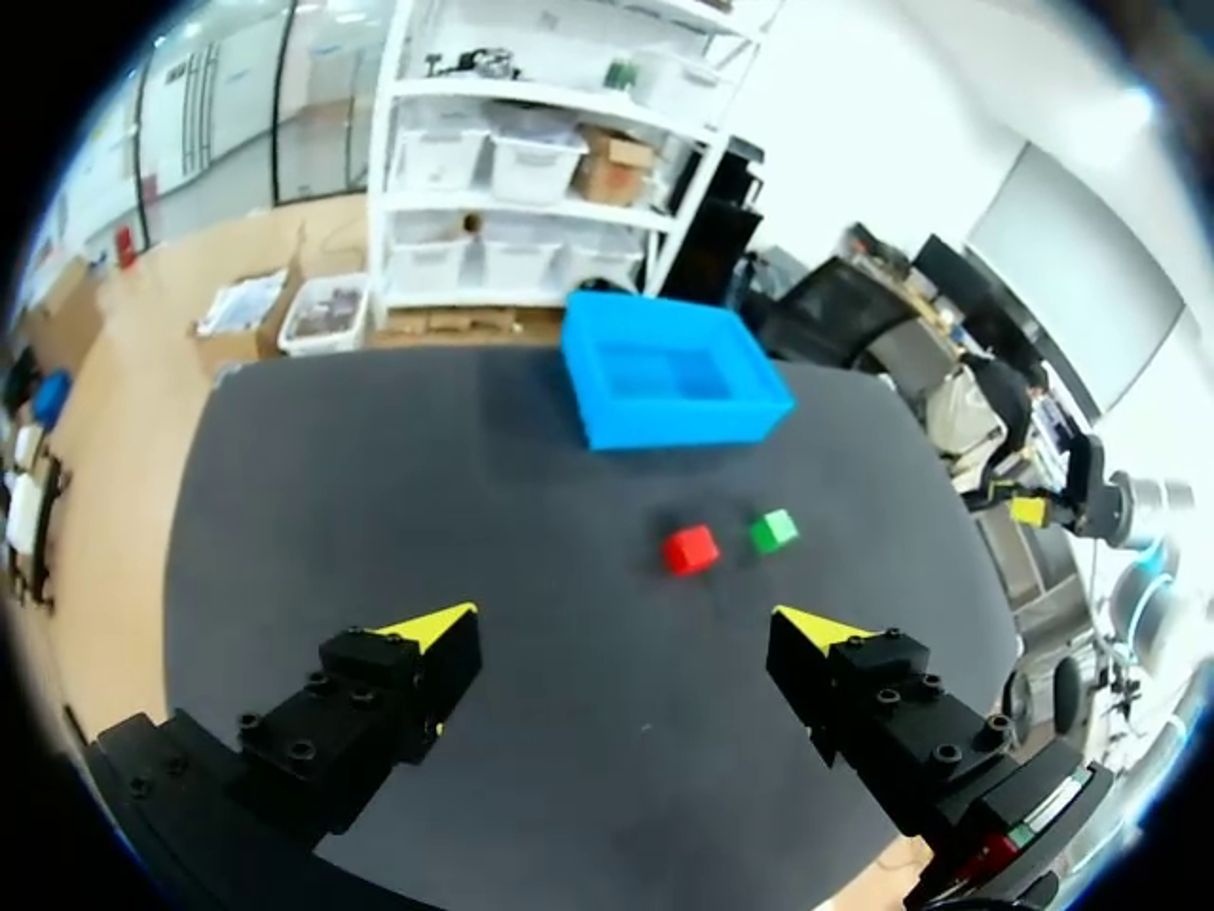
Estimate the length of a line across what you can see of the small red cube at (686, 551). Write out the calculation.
True span: about 4.1 cm
Edges: (667, 558), (714, 543)
Apparent span = sqrt((714 - 667)^2 + (558 - 543)^2) = 49 px
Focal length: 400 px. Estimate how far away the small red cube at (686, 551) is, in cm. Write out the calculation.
Depth = focal length * true span / apparent span = 400 * 4.1 / 49 = 33.5 cm
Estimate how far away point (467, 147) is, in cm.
89.8
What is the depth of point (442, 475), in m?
0.309
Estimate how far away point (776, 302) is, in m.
1.209
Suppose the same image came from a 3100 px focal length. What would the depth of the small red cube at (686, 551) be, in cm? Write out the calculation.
Depth = focal length * true span / apparent span = 3100 * 4.1 / 49 = 259.4 cm
